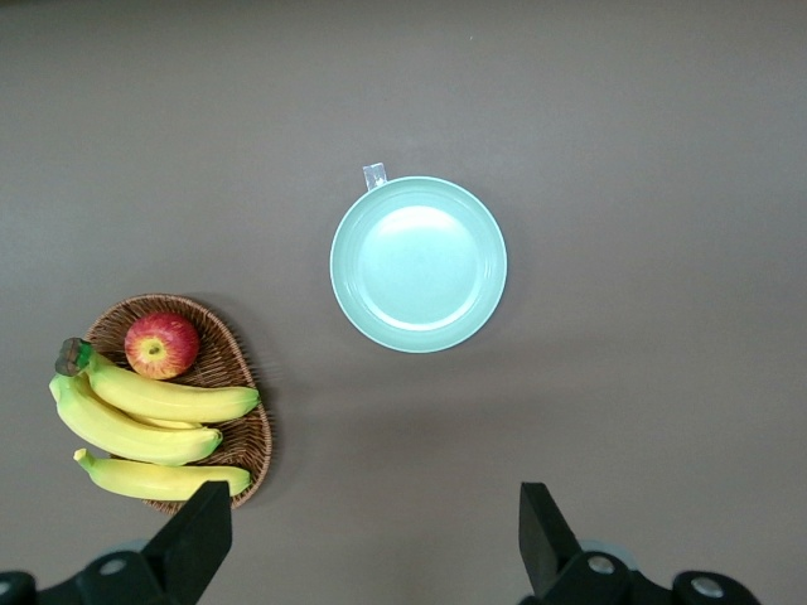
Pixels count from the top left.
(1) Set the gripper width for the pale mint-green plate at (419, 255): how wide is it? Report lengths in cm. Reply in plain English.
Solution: Best guess: 19.7 centimetres.
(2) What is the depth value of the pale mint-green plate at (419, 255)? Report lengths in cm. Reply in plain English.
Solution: Around 56.4 centimetres.
